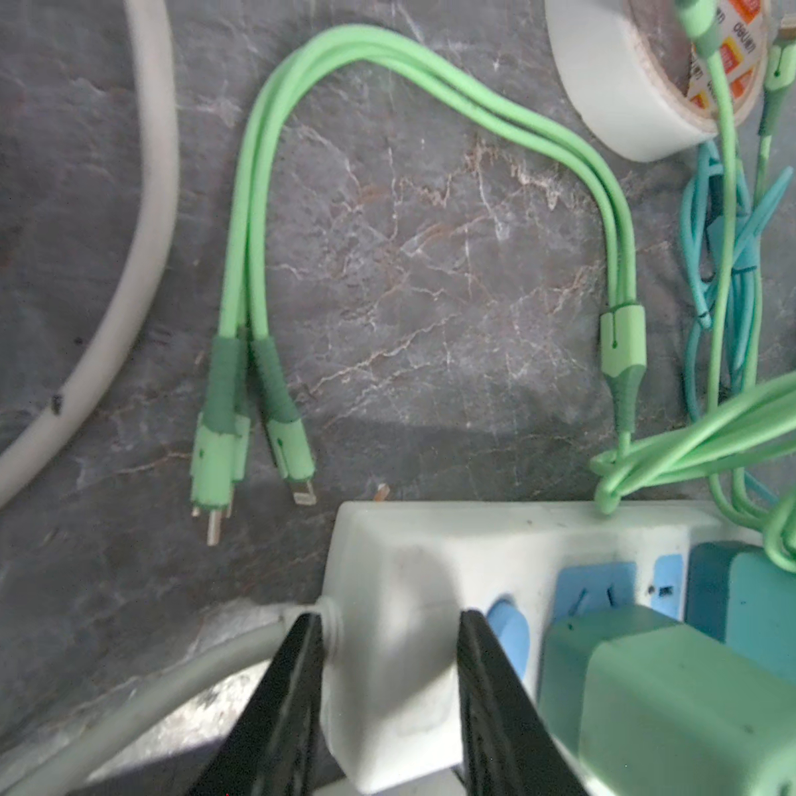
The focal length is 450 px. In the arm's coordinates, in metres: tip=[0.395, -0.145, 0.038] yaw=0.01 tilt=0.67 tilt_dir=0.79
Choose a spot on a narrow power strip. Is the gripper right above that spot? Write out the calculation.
Narrow power strip: at (402, 545)
Where the gripper would land: (383, 637)
Error right in the image: about 0.003 m
Error up in the image: about 0.019 m
Image right, in the arm's axes = (cos(yaw), sin(yaw)) = (cos(0.01), sin(0.01)) = (1.000, 0.010)
Image up, in the arm's axes = (-sin(yaw), cos(yaw)) = (-0.010, 1.000)
Move = error right * image right + error up * image up = 0.003 * (1.000, 0.010) + 0.019 * (-0.010, 1.000) = (0.003, 0.019) m
Target = tip + move = (0.395, -0.145) + (0.003, 0.019) = (0.398, -0.126) m
Distance to move = sqrt(0.003^2 + 0.019^2) = 0.019 m
Lined up (within 0.02 m)? 0.019 < 0.02, so yes
